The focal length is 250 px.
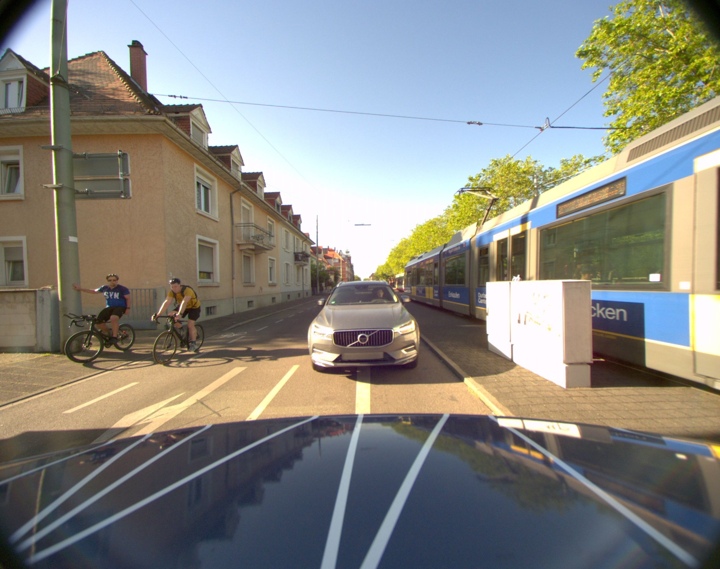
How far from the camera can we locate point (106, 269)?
9.23 meters

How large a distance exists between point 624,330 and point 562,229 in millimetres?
1883

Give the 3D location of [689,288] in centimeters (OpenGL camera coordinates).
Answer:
(351, -1, -271)

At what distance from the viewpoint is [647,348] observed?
3182 millimetres

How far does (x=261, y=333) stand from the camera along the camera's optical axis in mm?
9487

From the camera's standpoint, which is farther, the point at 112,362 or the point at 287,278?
the point at 287,278

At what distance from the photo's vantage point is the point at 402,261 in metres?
71.6

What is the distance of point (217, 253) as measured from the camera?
12.6 metres

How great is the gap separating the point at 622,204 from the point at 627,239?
0.50 meters

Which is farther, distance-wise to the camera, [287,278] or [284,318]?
[287,278]

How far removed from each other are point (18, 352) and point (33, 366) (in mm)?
1002

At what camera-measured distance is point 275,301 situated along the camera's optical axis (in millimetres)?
20774

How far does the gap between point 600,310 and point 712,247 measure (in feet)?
4.56

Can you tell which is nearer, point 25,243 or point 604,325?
point 604,325

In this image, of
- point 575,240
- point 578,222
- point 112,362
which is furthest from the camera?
point 575,240

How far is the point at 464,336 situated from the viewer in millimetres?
7224

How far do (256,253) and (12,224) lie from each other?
9543 millimetres

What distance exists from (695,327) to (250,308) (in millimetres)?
17267

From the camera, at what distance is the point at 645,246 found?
3.18 metres

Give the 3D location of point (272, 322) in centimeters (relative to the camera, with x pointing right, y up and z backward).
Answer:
(-431, -170, -1232)

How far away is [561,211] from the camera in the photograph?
459 cm

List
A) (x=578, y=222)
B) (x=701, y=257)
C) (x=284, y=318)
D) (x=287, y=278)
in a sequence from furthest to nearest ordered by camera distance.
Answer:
(x=287, y=278) > (x=284, y=318) > (x=578, y=222) > (x=701, y=257)

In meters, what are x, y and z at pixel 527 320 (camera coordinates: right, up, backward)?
(2.56, -0.51, -3.90)
